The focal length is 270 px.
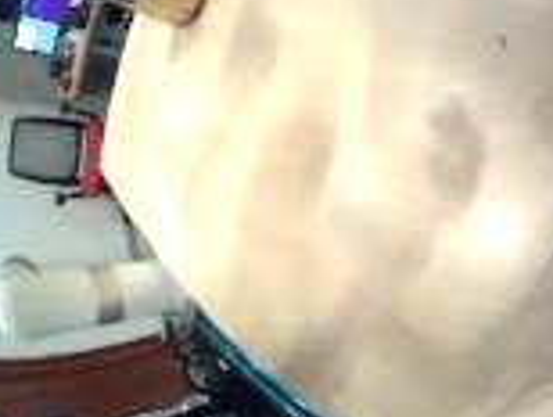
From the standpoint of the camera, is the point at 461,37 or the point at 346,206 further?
the point at 346,206

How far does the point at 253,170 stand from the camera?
0.962ft

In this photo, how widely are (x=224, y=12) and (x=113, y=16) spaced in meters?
2.352

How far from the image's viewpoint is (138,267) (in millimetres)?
442

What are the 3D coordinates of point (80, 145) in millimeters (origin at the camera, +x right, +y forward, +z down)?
(-1411, 1643, -358)

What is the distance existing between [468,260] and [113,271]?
1.526ft

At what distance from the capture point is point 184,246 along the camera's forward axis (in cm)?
39.5

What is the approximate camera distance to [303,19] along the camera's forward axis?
22.8cm

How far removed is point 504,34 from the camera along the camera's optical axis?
4.93 inches

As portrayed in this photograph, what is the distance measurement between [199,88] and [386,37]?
0.268 metres

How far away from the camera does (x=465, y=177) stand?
166mm

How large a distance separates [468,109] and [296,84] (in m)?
0.159

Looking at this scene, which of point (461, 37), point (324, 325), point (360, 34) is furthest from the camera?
point (324, 325)

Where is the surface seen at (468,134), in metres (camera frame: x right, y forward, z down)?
(0.135, 0.159, -0.043)

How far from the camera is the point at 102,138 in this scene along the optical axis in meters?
1.515

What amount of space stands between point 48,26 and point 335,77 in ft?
7.296

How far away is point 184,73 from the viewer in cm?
37.4

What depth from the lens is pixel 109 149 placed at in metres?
0.622

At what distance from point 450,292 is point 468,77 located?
0.157 m

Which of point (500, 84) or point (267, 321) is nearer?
point (500, 84)

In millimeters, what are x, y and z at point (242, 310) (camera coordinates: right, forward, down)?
(-40, 326, 123)

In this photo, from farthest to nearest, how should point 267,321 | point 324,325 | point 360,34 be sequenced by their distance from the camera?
point 267,321 > point 324,325 > point 360,34

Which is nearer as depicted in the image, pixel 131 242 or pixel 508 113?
pixel 508 113
